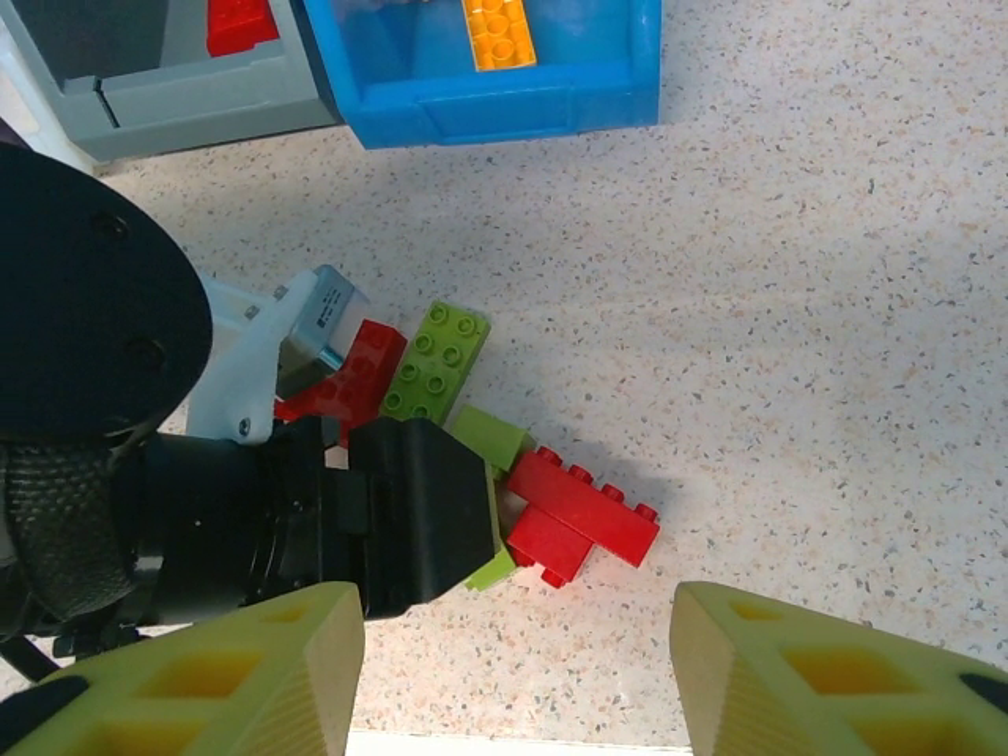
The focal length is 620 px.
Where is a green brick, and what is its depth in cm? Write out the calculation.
Position in the image: (432, 374)
Edges: (406, 353), (463, 380)
Apparent span = sqrt((463 - 406)**2 + (380 - 353)**2) = 63 px
Physical span ~ 3.3 cm
Distance from the camera = focal length * physical span / apparent span = 620 * 3.3 / 63 = 32.5 cm
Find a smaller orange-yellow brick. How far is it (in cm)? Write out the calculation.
Position in the image: (498, 27)
Edges: (471, 38), (526, 27)
Apparent span = sqrt((526 - 471)**2 + (38 - 27)**2) = 56 px
Physical span ~ 3.0 cm
Distance from the camera = focal length * physical span / apparent span = 620 * 3.0 / 56 = 33.2 cm
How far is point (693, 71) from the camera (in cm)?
32.6
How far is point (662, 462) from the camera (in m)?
0.282
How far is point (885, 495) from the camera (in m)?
0.260
